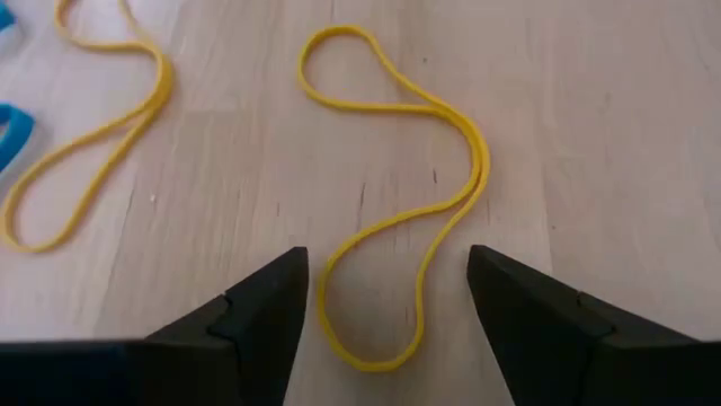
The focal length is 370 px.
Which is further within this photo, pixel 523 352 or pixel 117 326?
pixel 117 326

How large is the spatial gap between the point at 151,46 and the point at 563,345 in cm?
16.1

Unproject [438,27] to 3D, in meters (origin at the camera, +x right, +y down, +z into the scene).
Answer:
(0.028, -0.060, 0.127)

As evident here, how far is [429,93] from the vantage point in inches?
4.76

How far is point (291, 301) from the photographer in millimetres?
85

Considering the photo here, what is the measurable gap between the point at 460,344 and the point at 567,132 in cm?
7.2

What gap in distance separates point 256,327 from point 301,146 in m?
0.070

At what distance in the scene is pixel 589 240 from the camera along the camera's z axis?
0.339ft

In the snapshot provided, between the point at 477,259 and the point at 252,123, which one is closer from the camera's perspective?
the point at 477,259

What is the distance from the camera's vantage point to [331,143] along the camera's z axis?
120 mm

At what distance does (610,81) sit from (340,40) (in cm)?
9.0

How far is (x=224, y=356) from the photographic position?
53 mm

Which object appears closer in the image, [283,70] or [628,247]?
[628,247]

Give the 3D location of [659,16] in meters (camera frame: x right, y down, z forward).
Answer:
(0.098, -0.060, 0.118)

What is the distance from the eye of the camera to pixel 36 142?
0.132 meters

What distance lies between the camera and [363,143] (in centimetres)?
11.9

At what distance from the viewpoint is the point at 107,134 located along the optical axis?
5.14 inches

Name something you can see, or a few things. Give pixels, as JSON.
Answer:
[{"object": "thin yellow rubber band", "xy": [397, 218]}]
